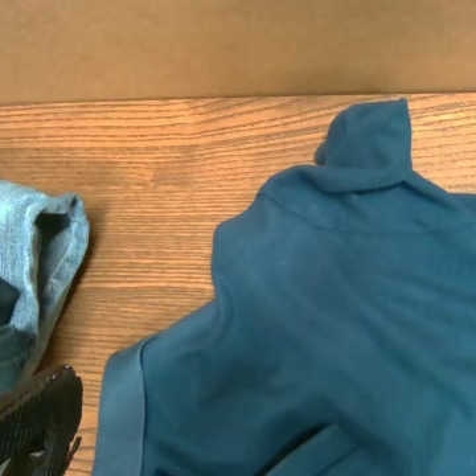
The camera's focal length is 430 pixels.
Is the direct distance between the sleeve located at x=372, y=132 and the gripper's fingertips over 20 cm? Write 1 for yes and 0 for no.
1
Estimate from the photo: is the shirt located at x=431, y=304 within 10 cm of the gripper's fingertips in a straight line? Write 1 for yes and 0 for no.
0
